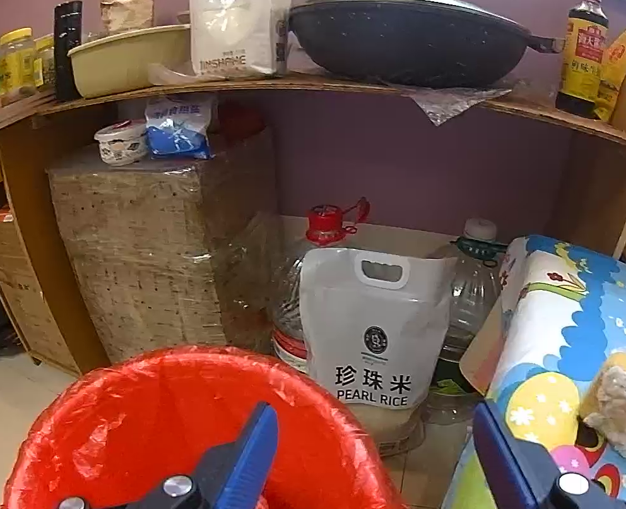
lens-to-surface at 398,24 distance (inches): 14.2
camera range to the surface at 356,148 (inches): 30.3
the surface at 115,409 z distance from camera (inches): 10.6
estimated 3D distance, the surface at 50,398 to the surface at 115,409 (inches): 33.3
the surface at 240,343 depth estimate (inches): 29.7
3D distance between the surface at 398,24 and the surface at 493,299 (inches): 18.8
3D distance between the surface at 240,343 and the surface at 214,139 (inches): 15.4
